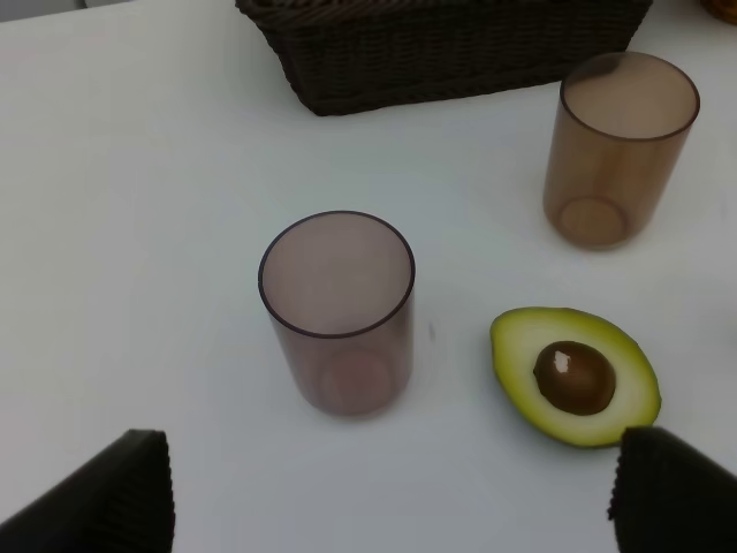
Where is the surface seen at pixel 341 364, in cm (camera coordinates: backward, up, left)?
(-32.4, -4.2, 1.2)

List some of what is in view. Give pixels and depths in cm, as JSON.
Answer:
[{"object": "avocado", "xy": [577, 376], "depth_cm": 34.0}]

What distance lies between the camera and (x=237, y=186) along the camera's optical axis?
0.49 m

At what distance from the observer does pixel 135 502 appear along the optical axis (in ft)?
0.32

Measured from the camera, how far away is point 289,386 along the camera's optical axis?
0.40 m

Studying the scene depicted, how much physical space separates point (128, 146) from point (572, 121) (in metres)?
0.32

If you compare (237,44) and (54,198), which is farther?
(237,44)

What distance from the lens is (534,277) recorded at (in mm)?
430

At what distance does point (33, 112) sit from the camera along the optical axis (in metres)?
0.54

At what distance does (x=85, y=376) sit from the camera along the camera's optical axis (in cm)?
40.8

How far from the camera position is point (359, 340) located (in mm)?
304

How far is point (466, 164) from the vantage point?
48.8 centimetres

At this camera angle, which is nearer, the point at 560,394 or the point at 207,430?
the point at 560,394

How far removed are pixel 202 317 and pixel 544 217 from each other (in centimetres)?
22.7

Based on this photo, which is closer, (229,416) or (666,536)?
(666,536)

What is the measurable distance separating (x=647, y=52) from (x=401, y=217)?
0.811ft

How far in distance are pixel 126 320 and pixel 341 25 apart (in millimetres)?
226

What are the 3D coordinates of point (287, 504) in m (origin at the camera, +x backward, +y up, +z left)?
(-0.359, -0.118, 0.041)
